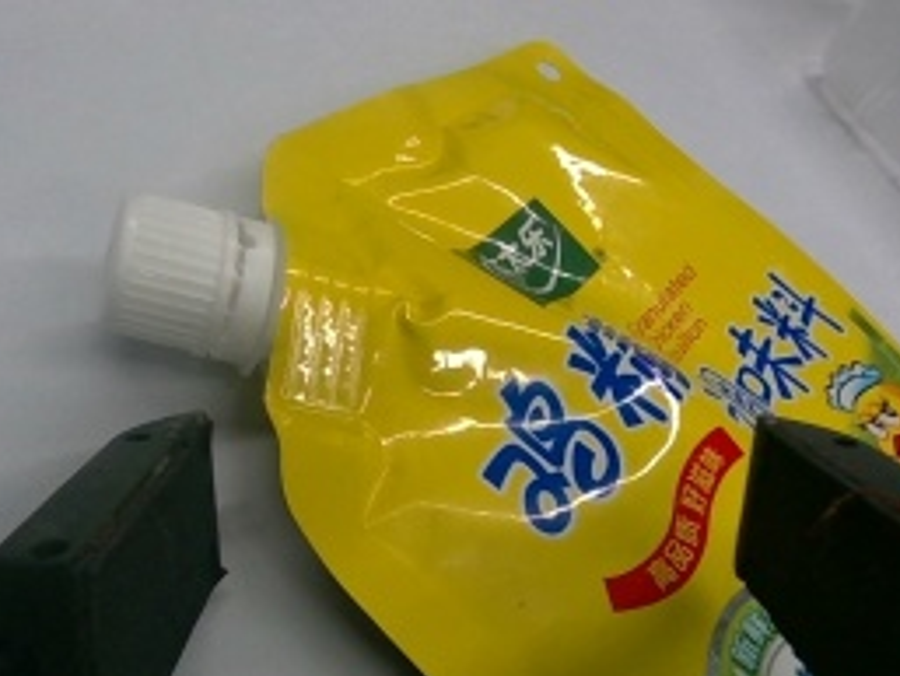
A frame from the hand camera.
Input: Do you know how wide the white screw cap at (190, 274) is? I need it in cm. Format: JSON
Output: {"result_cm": 2.2}
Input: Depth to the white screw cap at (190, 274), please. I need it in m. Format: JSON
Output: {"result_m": 0.102}
